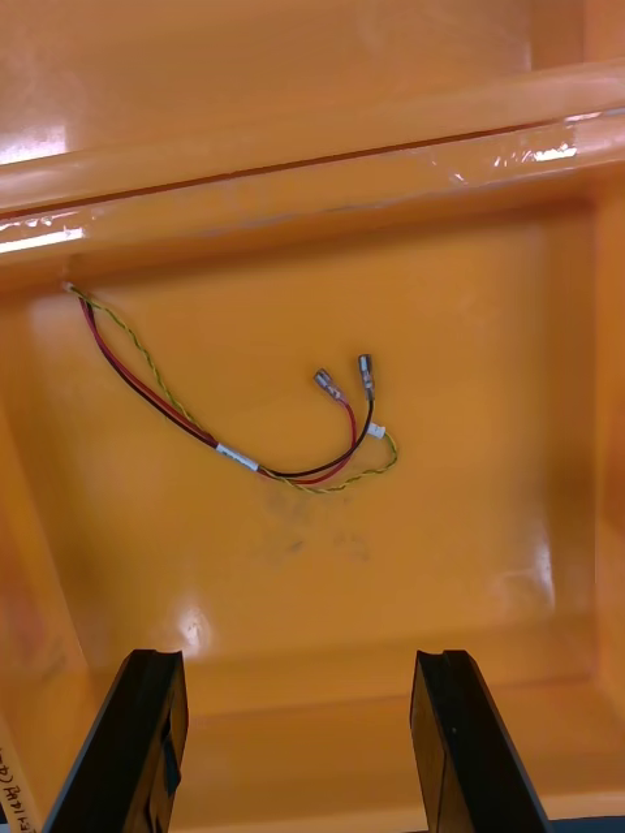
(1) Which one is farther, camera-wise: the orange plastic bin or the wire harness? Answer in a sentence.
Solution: When the orange plastic bin and the wire harness are compared by camera distance, the farther is the wire harness.
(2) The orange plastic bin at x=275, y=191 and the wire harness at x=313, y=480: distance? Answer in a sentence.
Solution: A string stretched from the orange plastic bin at x=275, y=191 to the wire harness at x=313, y=480 would measure 146 millimeters.
